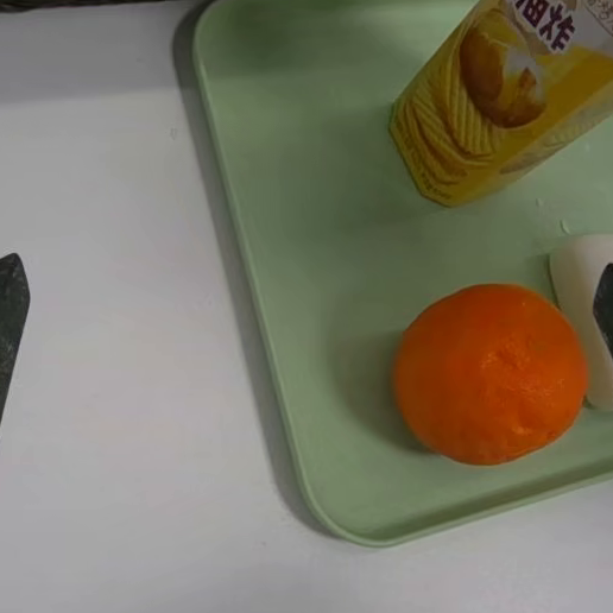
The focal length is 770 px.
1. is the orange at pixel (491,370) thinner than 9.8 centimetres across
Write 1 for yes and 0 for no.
1
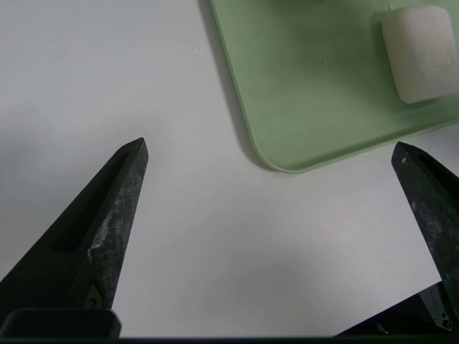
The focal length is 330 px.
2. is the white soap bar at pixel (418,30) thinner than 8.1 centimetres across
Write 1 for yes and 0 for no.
1
